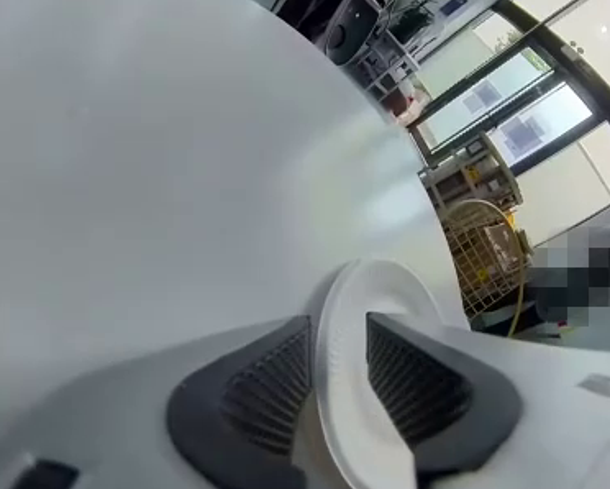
What's the z-distance of point (440, 146) from the camera, in cm? Round it. Use a full sentence.
In this image, the depth of point (440, 146) is roughly 316 cm.
Give an estimate of the distance between point (150, 81) and point (168, 320). (in cm) Round it. Use a full sentence.
Measured point to point, point (150, 81) and point (168, 320) are 13 cm apart.
What is the depth value of point (407, 125), in cm? Round it. Use a full sentence.
Relative to the camera, point (407, 125) sits at a depth of 345 cm.
How far away from the viewer does point (512, 161) sit, in cm? Round it. Use a full sentence.
In this image, the depth of point (512, 161) is roughly 247 cm.
Length of the straight line joining point (222, 92) and point (440, 146), in cm? Round it. Use a full sentence.
A straight line from point (222, 92) to point (440, 146) would be 387 cm long.
What is the depth separation between point (168, 320) and point (150, 81), the farther of the two, in cm? Round it. Use a full sentence.
The depth of point (150, 81) exceeds that of point (168, 320) by 2 cm.
